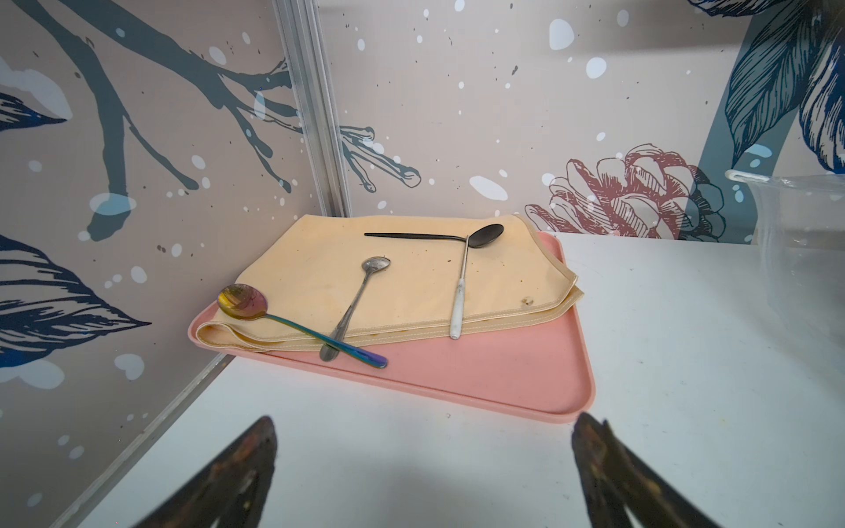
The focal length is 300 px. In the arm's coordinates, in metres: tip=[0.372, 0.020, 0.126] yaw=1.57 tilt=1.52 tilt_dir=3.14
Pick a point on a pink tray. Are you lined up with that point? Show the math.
Pink tray: pixel (503, 375)
Going straight down, the gripper lands: below the picture
Offset right in the picture ≈ 0.063 m
Offset up in the picture ≈ 0.107 m
Picture right, in the arm's axes = (cos(yaw), sin(yaw)) = (cos(1.57), sin(1.57)) = (0.001, 1.000)
Picture up, in the arm's axes = (-sin(yaw), cos(yaw)) = (-1.000, 0.001)
Move = offset right × picture right + offset up × picture up = 0.063 × (0.001, 1.000) + 0.107 × (-1.000, 0.001) = (-0.107, 0.063) m
Goal = tip + move = (0.372, 0.020) + (-0.107, 0.063) = (0.265, 0.083) m
Distance to move = √((-0.107)² + 0.063²) = 0.124 m
Lined up (within 0.02 m)? 0.124 ≥ 0.02, so no
